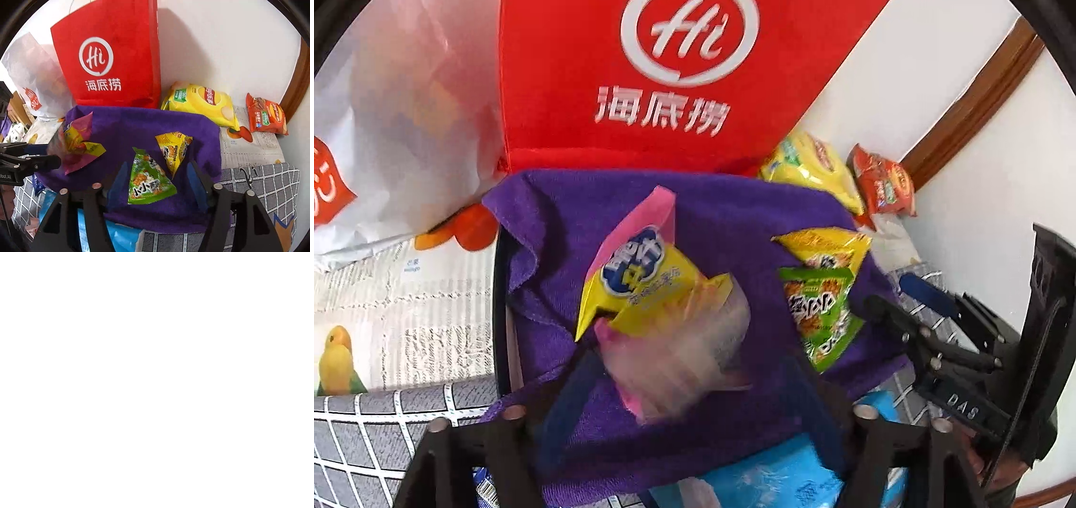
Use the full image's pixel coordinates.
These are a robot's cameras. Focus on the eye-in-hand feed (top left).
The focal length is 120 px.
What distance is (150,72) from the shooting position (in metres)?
0.185

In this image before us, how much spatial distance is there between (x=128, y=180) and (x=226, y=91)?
341 mm

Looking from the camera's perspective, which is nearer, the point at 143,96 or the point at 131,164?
the point at 131,164

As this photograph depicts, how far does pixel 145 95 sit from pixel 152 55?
0.265 feet

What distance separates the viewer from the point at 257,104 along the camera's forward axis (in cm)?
24.5

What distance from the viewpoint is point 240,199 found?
6.0cm

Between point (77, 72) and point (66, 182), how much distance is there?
231 mm

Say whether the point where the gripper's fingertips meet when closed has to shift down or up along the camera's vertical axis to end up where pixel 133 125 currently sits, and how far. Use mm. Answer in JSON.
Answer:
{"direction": "up", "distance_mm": 51}

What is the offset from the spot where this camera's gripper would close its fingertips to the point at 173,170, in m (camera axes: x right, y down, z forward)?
(0.023, 0.022, 0.041)

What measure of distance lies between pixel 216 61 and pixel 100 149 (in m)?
0.329

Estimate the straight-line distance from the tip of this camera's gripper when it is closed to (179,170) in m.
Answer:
0.068

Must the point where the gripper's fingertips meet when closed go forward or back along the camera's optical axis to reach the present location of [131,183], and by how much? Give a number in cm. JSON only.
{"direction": "forward", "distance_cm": 2.0}

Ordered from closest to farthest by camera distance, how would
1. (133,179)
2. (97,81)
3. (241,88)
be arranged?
(133,179), (97,81), (241,88)

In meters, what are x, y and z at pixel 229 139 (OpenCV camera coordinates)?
(0.163, 0.017, 0.233)

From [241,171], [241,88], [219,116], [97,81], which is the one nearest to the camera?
[241,171]

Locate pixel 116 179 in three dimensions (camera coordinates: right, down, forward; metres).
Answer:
(-0.032, 0.037, 0.084)

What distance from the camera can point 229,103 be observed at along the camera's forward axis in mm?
259

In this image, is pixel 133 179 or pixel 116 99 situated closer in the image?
pixel 133 179

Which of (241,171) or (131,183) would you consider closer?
(131,183)

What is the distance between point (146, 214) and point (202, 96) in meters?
0.260

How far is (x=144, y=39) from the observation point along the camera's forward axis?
0.138 metres

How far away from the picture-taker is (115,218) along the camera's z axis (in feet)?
0.358

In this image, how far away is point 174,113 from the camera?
0.236m

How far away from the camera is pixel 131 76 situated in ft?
0.640

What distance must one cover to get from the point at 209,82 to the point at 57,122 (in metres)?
0.474

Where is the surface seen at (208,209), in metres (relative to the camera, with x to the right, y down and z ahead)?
(0.033, 0.051, 0.060)

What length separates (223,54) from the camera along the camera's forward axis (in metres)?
0.218
